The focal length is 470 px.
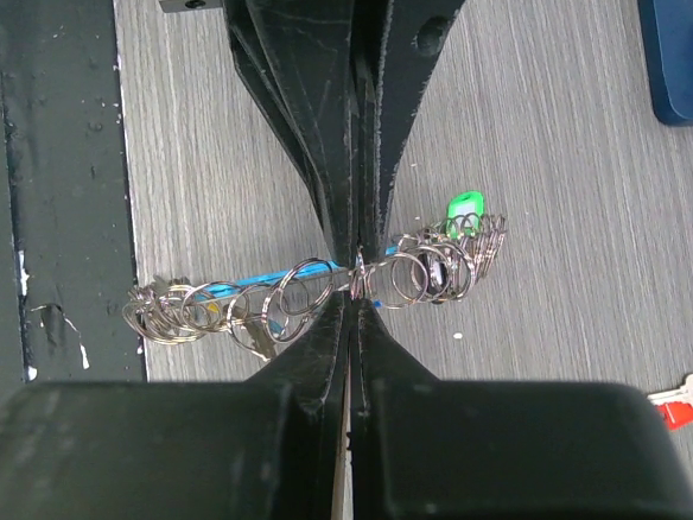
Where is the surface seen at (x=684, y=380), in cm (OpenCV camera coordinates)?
(23.9, 8.5, 32.2)

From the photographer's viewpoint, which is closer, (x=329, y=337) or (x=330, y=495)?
(x=330, y=495)

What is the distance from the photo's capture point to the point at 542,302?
30.8 cm

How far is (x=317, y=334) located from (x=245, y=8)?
83mm

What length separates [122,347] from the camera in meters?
0.266

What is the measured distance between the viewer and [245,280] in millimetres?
274

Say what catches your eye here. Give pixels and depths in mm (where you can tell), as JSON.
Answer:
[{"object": "keyring", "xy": [298, 293]}, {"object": "light-blue strip", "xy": [274, 278], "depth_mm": 277}, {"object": "green tag", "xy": [463, 213], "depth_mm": 295}, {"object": "key", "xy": [685, 398], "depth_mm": 316}]

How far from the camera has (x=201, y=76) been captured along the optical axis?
0.280m

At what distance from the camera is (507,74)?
1.025ft

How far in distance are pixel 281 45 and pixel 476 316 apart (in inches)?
9.61

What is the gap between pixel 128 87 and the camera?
27.3 centimetres

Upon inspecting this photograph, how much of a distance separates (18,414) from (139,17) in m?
0.306

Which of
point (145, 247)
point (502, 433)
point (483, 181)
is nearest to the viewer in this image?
point (502, 433)

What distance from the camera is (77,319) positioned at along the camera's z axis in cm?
26.3

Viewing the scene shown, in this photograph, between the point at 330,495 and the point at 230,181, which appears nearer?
the point at 330,495

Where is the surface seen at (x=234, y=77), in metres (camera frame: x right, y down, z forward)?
(-0.069, -0.112, 0.284)

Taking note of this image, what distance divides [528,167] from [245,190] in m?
0.189

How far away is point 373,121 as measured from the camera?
11.2 cm
